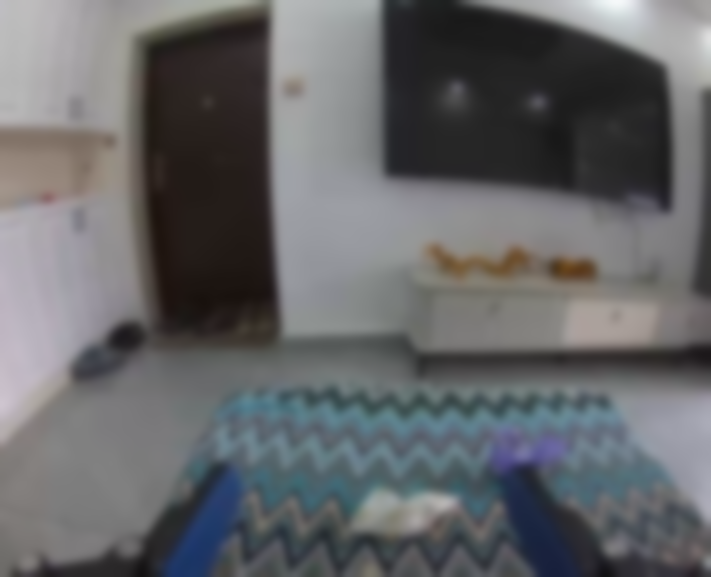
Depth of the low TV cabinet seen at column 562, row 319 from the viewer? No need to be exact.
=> 1.5 m
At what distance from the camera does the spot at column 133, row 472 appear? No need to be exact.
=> 1.0 m
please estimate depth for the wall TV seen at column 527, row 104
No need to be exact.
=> 1.5 m
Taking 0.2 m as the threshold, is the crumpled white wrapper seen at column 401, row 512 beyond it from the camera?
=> yep
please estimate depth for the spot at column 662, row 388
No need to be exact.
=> 1.4 m
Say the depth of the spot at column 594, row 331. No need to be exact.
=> 1.5 m
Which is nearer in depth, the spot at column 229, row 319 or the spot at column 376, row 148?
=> the spot at column 376, row 148
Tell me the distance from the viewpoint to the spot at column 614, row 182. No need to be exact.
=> 1.6 m
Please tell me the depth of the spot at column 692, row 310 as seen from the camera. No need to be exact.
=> 1.5 m
